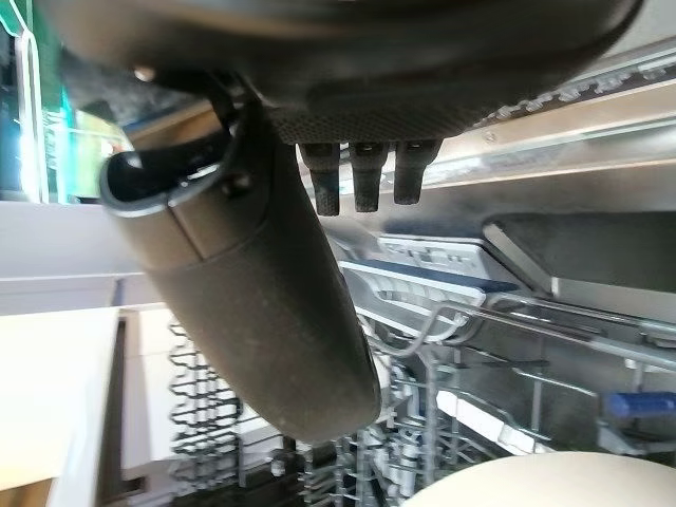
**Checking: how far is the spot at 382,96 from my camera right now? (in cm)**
5.8 centimeters

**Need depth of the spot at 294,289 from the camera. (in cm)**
6.9 centimeters

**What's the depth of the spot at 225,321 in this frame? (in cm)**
6.9 centimeters

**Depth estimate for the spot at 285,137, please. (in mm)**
78 millimeters

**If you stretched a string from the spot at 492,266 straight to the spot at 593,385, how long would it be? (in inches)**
4.0 inches

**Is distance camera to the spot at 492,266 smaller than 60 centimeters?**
yes

